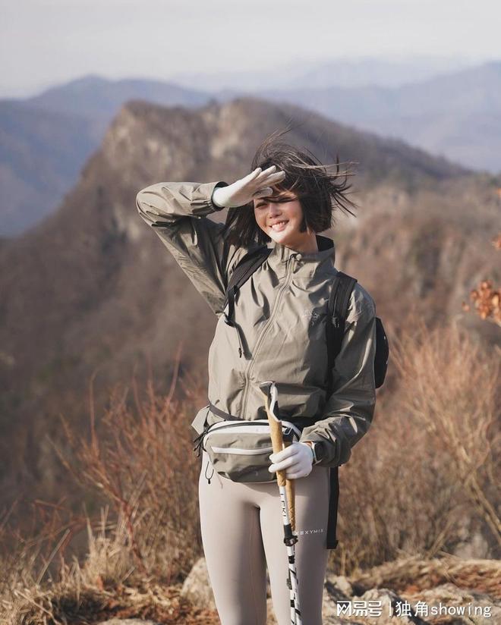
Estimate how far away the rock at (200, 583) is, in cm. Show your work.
Edges: (200, 557), (212, 609)
True size ≈ 25.8 cm
Size in the image = sqrt((212 - 200)^2 + (609 - 557)^2) = 53 px
Focal length ≈ 810 px
Distance from the camera = focal length * true size / size in the image = 810 * 25.8 / 53 = 394.3 cm
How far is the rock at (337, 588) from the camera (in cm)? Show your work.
Edges: (325, 586), (352, 586)
True size ≈ 13.0 cm
Size in the image = 352 - 325 = 27 px
Distance from the camera = focal length * true size / size in the image = 810 * 13.0 / 27 = 390.0 cm
